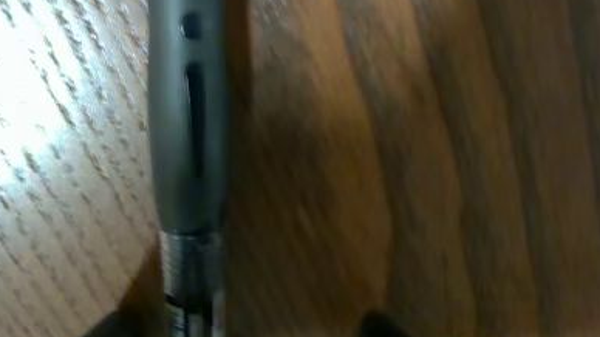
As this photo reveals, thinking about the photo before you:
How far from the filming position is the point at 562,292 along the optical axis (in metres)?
0.10

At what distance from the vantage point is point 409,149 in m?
0.09

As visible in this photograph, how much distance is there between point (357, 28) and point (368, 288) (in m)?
0.05

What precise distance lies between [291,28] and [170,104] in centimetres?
2.2

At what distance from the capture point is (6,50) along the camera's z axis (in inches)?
2.78

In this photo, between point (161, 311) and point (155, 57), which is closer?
point (155, 57)

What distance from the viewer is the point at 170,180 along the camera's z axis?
0.07m

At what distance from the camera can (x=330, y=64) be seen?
7.8cm

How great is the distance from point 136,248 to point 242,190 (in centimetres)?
2.2

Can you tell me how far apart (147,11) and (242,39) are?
14 millimetres

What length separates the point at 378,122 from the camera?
8.3cm

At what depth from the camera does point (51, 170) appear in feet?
0.26

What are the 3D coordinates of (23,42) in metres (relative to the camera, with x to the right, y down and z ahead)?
(-0.041, -0.019, 0.071)

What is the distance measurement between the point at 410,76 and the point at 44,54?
0.06 metres

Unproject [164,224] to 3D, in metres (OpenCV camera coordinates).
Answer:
(-0.021, 0.009, 0.075)

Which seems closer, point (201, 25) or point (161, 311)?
point (201, 25)

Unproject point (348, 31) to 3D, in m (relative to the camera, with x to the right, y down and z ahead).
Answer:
(0.007, -0.021, 0.077)

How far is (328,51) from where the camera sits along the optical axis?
0.08 metres

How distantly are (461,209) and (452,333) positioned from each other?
1.08 inches

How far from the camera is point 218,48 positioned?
0.07m

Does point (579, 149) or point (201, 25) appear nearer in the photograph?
point (201, 25)
